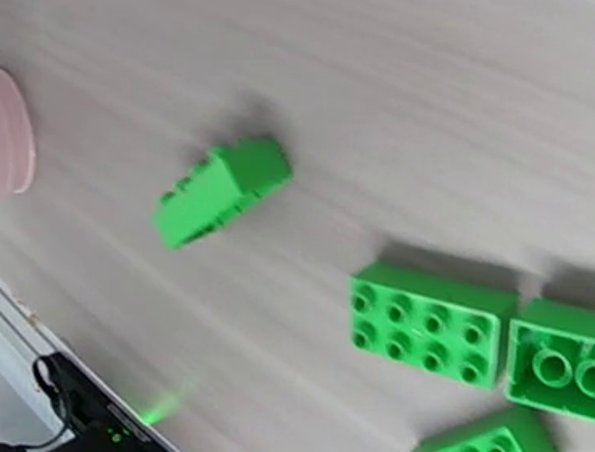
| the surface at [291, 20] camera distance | 0.264 metres |
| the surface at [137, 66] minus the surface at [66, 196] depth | -0.087 metres |
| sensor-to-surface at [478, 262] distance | 0.244 metres |
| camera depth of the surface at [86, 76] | 0.370 metres |
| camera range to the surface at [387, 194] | 0.262 metres |
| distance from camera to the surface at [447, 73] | 0.228 metres |
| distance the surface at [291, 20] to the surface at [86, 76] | 0.158 metres |
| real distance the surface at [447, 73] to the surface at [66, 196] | 0.282 metres |
